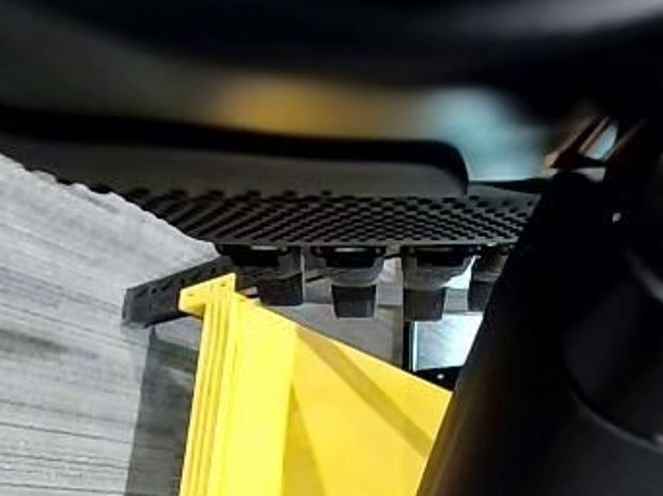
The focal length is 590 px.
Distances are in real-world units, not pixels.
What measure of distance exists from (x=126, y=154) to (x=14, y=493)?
658 millimetres

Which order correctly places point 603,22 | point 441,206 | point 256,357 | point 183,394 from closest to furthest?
1. point 603,22
2. point 441,206
3. point 256,357
4. point 183,394

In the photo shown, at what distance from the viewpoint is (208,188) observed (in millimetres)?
75

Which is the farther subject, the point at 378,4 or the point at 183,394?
the point at 183,394

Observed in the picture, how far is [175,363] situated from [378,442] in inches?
10.98

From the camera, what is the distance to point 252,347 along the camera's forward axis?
2.010 ft

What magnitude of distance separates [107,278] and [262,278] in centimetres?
61.4

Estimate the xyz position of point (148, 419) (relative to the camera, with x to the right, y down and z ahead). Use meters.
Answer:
(-0.224, 0.210, 0.714)

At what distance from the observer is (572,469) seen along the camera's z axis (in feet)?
0.183

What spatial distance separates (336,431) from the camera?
0.666 metres

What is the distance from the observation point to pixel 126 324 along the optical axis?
0.721 m

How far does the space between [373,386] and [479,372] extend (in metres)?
0.676

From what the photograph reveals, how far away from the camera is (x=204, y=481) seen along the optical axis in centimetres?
55.1

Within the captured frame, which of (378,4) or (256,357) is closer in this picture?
(378,4)

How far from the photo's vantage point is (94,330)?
2.269ft

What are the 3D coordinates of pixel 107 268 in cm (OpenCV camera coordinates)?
(-25.9, 2.7, 71.8)

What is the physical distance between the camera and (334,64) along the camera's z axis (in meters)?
0.054

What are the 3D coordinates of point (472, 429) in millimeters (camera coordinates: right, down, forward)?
(17, 21, 66)

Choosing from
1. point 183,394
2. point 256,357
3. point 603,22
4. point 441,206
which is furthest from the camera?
point 183,394

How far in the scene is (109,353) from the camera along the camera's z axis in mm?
697

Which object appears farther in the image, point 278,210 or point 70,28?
point 278,210

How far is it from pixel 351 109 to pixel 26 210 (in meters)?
0.688
